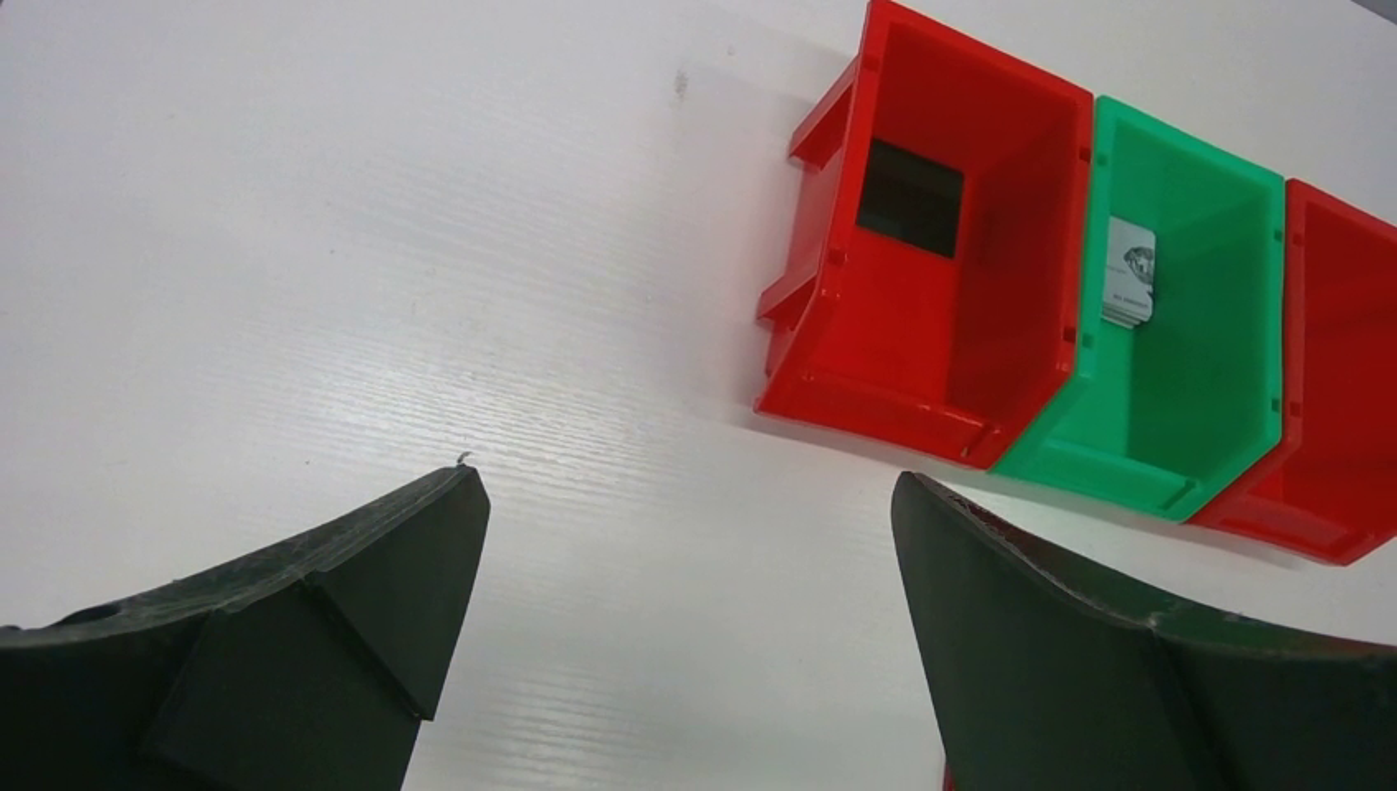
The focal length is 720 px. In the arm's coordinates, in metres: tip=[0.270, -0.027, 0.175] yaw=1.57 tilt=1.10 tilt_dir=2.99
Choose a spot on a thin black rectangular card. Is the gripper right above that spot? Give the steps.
Thin black rectangular card: pixel (911, 196)
Going straight down, the gripper lands at: (589, 510)
Gap right in the picture ≈ 0.165 m
Gap up in the picture ≈ 0.168 m
Picture right, in the arm's axes = (cos(yaw), sin(yaw)) = (cos(1.57), sin(1.57)) = (0.001, 1.000)
Picture up, in the arm's axes = (-sin(yaw), cos(yaw)) = (-1.000, 0.001)
Move = gap right × picture right + gap up × picture up = 0.165 × (0.001, 1.000) + 0.168 × (-1.000, 0.001) = (-0.168, 0.165) m
New position = tip + move = (0.270, -0.027) + (-0.168, 0.165) = (0.102, 0.138) m
Length of the move = √((-0.168)² + 0.165²) = 0.235 m
Lined up (within 0.02 m)? 0.235 ≥ 0.02, so no
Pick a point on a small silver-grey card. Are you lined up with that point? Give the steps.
Small silver-grey card: pixel (1132, 272)
Going straight down, the gripper lands at: (589, 510)
Gap right in the picture ≈ 0.302 m
Gap up in the picture ≈ 0.138 m
Picture right, in the arm's axes = (cos(yaw), sin(yaw)) = (cos(1.57), sin(1.57)) = (0.001, 1.000)
Picture up, in the arm's axes = (-sin(yaw), cos(yaw)) = (-1.000, 0.001)
Move = gap right × picture right + gap up × picture up = 0.302 × (0.001, 1.000) + 0.138 × (-1.000, 0.001) = (-0.138, 0.302) m
New position = tip + move = (0.270, -0.027) + (-0.138, 0.302) = (0.132, 0.275) m
Length of the move = √((-0.138)² + 0.302²) = 0.332 m
Lined up (within 0.02 m)? 0.332 ≥ 0.02, so no
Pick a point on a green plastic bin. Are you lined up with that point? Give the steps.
Green plastic bin: pixel (1185, 414)
Going straight down, the gripper lands at: (589, 510)
Gap right in the picture ≈ 0.307 m
Gap up in the picture ≈ 0.053 m
Picture right, in the arm's axes = (cos(yaw), sin(yaw)) = (cos(1.57), sin(1.57)) = (0.001, 1.000)
Picture up, in the arm's axes = (-sin(yaw), cos(yaw)) = (-1.000, 0.001)
Move = gap right × picture right + gap up × picture up = 0.307 × (0.001, 1.000) + 0.053 × (-1.000, 0.001) = (-0.053, 0.307) m
New position = tip + move = (0.270, -0.027) + (-0.053, 0.307) = (0.217, 0.280) m
Length of the move = √((-0.053)² + 0.307²) = 0.312 m
Lined up (within 0.02 m)? 0.312 ≥ 0.02, so no
